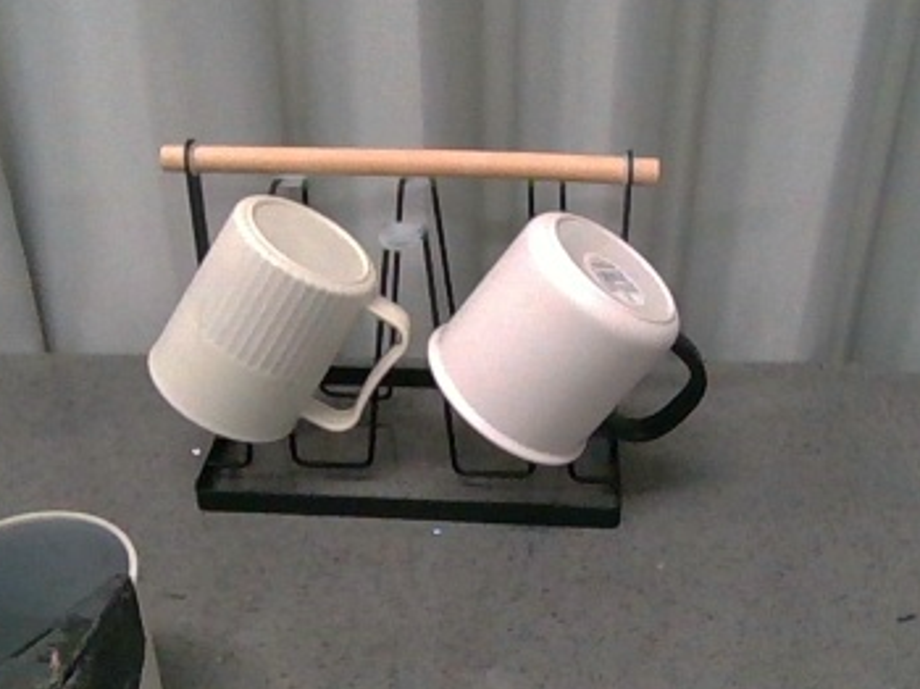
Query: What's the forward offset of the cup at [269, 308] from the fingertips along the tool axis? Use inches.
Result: roughly 13.7 in
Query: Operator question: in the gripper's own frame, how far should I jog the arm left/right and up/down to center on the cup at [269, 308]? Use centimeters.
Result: 9.9 cm to the left and 14.5 cm down
